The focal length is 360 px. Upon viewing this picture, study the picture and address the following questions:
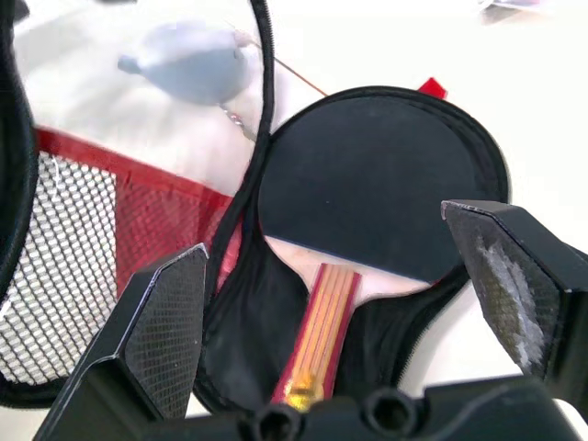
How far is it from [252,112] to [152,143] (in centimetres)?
8.0

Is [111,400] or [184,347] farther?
[184,347]

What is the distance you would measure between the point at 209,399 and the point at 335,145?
0.181 meters

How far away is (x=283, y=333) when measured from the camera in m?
0.205

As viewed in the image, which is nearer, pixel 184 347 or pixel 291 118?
pixel 184 347

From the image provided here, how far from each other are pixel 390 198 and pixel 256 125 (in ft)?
0.390

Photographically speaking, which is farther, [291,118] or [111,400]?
[291,118]

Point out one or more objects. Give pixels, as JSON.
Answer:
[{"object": "grey plush charm", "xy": [187, 62]}]

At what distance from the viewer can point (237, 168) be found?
265 mm

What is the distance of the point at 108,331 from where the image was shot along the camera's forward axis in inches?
2.55

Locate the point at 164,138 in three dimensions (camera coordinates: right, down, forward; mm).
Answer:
(-95, -63, 277)

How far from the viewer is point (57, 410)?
0.055 meters

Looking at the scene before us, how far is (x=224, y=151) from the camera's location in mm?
273

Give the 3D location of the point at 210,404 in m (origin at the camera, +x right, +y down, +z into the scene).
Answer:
(-0.041, 0.096, 0.188)

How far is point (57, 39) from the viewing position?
1.087 feet

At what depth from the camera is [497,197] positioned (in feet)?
0.731

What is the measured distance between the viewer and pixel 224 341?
0.200m

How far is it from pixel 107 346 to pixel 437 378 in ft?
0.596
